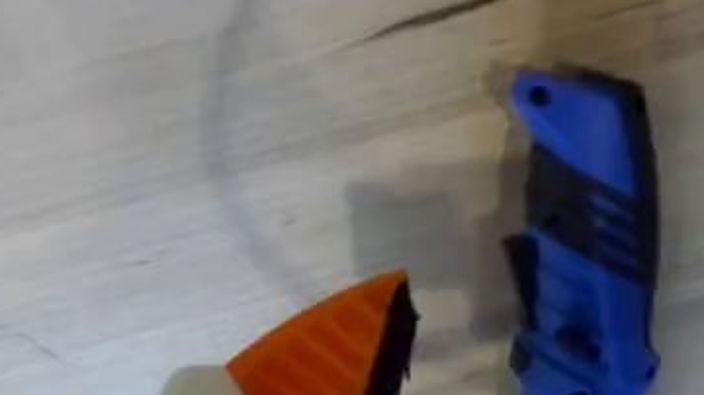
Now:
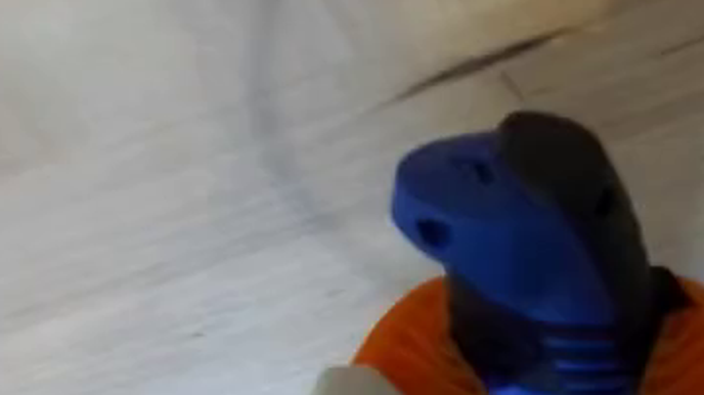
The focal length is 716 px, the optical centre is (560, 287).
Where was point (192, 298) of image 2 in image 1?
[143, 224]
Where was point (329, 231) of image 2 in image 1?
[287, 162]
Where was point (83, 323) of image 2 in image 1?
[22, 247]
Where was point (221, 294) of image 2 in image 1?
[174, 221]
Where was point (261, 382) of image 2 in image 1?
[207, 312]
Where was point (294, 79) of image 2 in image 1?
[264, 12]
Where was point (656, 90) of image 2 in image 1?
[594, 46]
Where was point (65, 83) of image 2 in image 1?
out of view
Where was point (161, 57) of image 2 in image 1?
out of view
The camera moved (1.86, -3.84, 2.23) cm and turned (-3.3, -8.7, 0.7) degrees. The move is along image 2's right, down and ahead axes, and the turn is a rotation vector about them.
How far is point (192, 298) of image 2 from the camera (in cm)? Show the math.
Same point in image 1: (143, 224)
Lens distortion: small
Corrected for the turn = (143, 224) rotated by (3.3, 8.7, -0.7) degrees = (275, 192)
Parallax in y = 192 - 298 = -106 px
Pixels from centre = 192 - 287 = -95 px
Depth = (focal length * move down - pixels from centre * move ahead) / parallax = (716 * (-3.84) - (-95) * 2.23) / (-106) = (-2749.44 - (-211.85)) / (-106) = -2537.59 / (-106) = 23.9 cm
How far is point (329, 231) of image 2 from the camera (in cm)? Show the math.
Same point in image 1: (287, 162)
Lens distortion: small
Corrected for the turn = (287, 162) rotated by (3.3, 8.7, -0.7) degrees = (402, 128)
Parallax in y = 128 - 231 = -103 px
Pixels from centre = 128 - 287 = -159 px
Depth = (focal length * move down - pixels from centre * move ahead) / parallax = (716 * (-3.84) - (-159) * 2.23) / (-103) = (-2749.44 - (-354.57)) / (-103) = -2394.87 / (-103) = 23.3 cm
